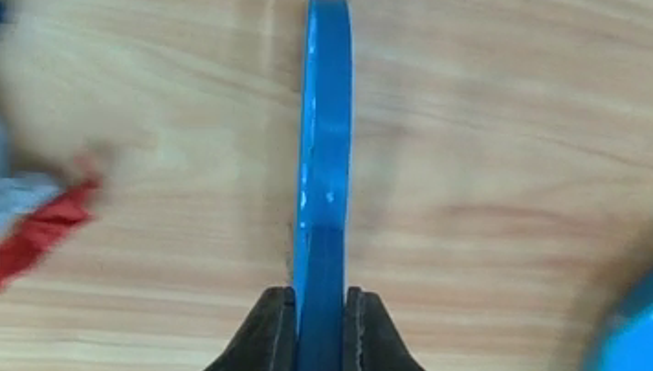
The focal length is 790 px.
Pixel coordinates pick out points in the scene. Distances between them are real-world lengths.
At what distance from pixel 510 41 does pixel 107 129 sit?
0.410 feet

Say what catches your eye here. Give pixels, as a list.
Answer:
- brush (323,149)

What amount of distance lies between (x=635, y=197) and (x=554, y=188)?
0.031m

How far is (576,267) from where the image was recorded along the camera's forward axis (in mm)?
283

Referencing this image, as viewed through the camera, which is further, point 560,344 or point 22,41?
point 560,344

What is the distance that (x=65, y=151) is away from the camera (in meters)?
0.233

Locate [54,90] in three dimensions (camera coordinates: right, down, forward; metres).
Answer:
(-0.078, -0.027, 0.226)

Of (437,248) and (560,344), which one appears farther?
(560,344)

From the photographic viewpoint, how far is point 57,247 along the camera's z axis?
24.5 cm

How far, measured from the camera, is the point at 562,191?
0.883 feet

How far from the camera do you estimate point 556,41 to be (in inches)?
9.71

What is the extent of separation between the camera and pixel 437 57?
0.242 metres

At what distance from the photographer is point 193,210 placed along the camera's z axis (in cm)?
24.9

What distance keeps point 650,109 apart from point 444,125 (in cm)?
7.1

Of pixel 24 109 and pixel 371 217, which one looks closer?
pixel 24 109

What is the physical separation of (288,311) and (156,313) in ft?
0.470

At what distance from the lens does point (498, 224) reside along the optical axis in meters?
0.270

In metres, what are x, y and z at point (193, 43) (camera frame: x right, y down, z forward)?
(-0.038, -0.041, 0.227)
